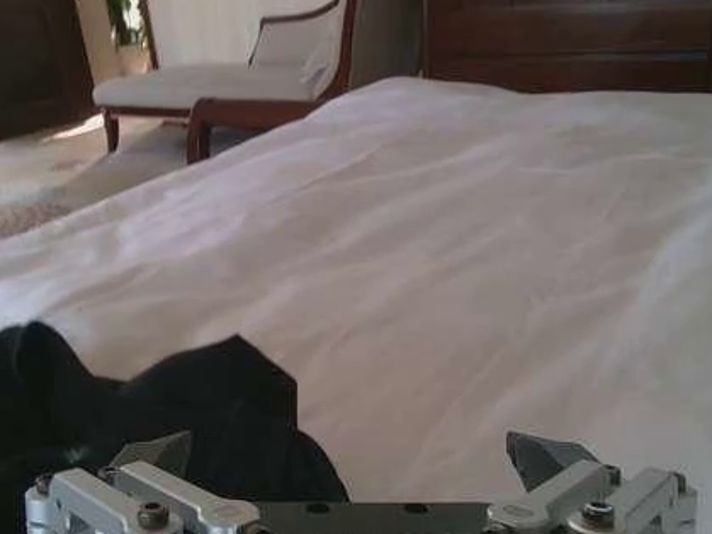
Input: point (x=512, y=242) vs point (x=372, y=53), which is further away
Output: Point (x=372, y=53).
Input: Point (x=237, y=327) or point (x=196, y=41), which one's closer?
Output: Point (x=237, y=327).
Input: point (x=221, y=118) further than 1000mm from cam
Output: Yes.
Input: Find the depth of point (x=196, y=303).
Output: 531mm.
